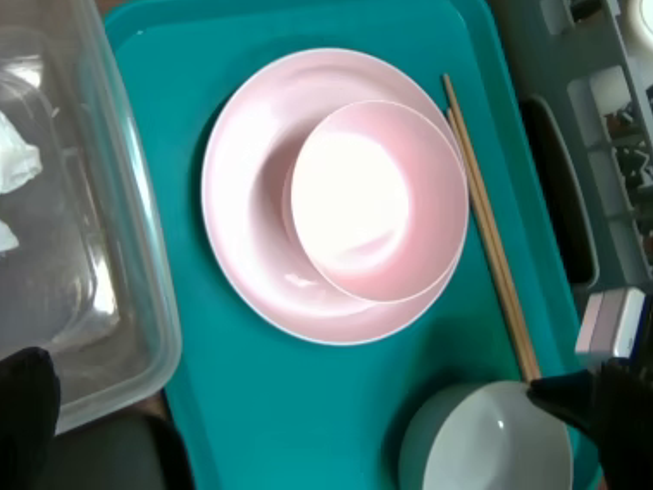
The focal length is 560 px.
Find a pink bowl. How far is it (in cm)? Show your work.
Location: (378, 176)
Edges: (379, 102), (379, 302)
Span in the image = 302 - 102 = 200 px
Real span: about 12.3 cm
Depth = focal length * real span / span in the image = 560 * 12.3 / 200 = 34.4 cm
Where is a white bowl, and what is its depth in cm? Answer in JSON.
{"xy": [485, 444], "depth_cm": 38.4}
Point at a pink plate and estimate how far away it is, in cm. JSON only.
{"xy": [323, 78], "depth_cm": 36.5}
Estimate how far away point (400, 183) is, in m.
0.383
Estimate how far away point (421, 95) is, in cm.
38.4
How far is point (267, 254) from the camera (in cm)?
34.0
